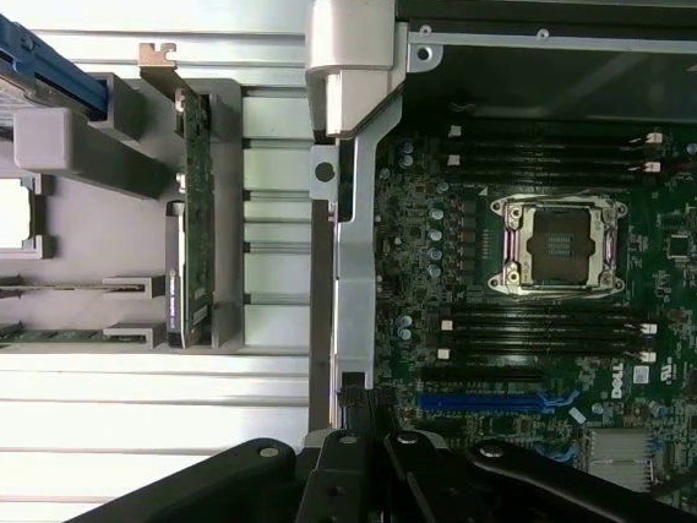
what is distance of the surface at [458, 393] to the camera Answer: 14.1 inches
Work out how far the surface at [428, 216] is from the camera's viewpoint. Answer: 13.9 inches
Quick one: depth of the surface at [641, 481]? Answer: 14.3 inches
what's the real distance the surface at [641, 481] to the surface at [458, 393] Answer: 6.0 inches
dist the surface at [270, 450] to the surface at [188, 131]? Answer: 9.0 inches
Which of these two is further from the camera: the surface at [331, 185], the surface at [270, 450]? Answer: the surface at [331, 185]
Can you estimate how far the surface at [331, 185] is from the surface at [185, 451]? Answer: 10.5 inches
